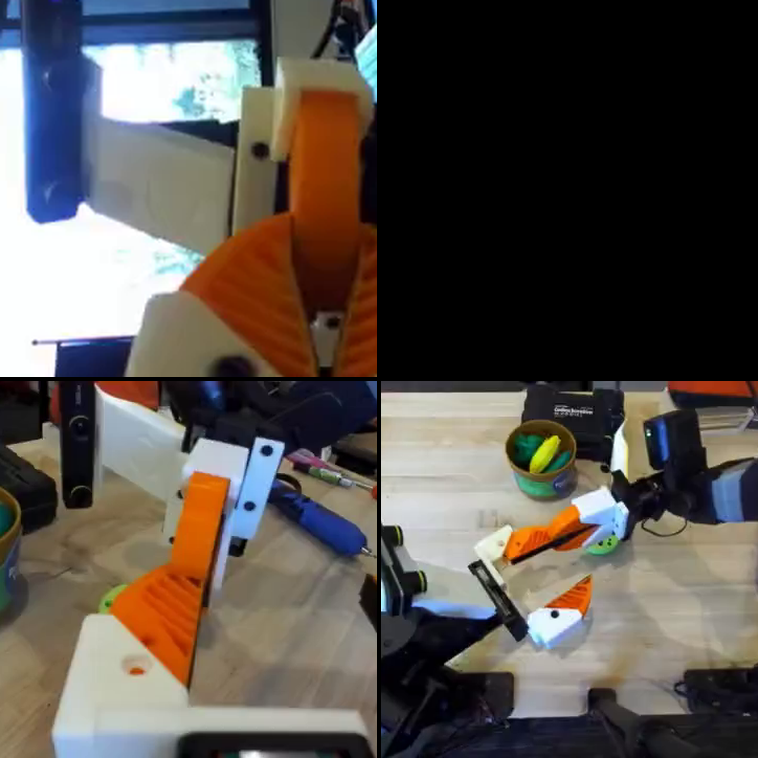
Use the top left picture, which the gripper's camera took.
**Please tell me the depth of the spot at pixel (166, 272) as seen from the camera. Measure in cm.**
Approximately 263.4cm

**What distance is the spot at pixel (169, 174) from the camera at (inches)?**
Approximately 13.0in

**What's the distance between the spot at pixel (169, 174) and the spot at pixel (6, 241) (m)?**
Approximately 2.545m

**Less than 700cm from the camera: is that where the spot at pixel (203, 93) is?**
Yes

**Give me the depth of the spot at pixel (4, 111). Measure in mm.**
Approximately 3057mm

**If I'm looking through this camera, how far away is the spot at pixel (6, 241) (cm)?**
Approximately 276.4cm

